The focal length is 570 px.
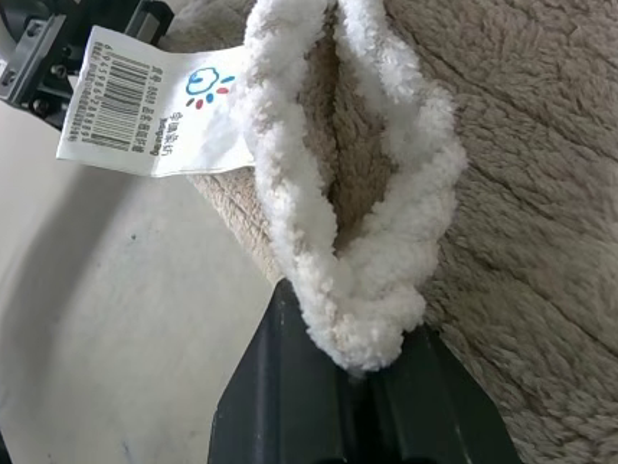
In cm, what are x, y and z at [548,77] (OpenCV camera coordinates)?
(3.9, -2.5, 9.5)

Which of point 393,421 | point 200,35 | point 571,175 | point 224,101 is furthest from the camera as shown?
point 200,35

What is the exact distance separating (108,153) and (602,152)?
0.453 ft

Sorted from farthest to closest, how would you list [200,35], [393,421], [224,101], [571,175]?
1. [200,35]
2. [224,101]
3. [571,175]
4. [393,421]

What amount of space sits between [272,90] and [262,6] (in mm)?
15

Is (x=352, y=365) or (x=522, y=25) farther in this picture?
(x=522, y=25)

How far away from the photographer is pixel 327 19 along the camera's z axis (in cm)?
8.2

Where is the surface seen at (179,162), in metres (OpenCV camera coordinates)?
(-0.039, -0.021, 0.169)

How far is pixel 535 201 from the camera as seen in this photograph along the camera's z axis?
0.090m

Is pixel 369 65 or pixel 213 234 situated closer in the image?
pixel 369 65

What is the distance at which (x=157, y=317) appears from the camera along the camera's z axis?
0.236 m

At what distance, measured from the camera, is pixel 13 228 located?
0.358m

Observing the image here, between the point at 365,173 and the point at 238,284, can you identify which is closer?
the point at 365,173

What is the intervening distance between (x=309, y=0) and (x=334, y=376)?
0.052 m

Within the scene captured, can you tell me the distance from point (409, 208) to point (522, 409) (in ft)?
0.112

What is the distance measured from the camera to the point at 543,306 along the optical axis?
0.278 ft

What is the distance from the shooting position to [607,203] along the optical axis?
0.087 m

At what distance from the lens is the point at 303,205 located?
6.8 centimetres

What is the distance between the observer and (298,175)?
0.229 ft

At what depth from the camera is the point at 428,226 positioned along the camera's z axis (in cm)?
7.1

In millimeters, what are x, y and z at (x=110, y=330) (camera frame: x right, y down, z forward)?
(-91, 45, 255)

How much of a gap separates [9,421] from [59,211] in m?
0.117

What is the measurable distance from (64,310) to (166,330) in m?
0.087
